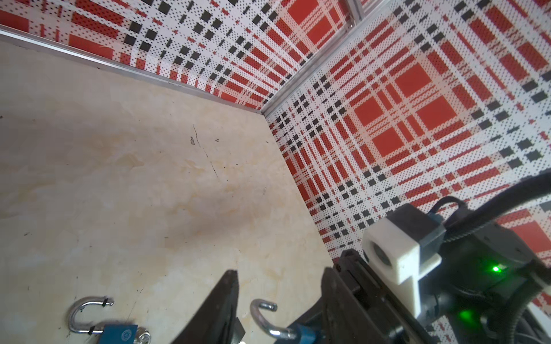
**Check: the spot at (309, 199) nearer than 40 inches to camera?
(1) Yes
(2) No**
1

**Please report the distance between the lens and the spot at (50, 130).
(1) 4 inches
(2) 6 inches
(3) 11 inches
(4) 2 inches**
3

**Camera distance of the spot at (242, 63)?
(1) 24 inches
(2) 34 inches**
1

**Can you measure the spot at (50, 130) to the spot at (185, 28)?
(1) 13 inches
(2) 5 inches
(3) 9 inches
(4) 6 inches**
1

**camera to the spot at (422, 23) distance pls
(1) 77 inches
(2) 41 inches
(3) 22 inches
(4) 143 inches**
3

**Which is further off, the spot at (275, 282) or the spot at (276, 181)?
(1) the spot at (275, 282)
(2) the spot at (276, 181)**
2

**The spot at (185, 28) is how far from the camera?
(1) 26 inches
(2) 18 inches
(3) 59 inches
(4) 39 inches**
2

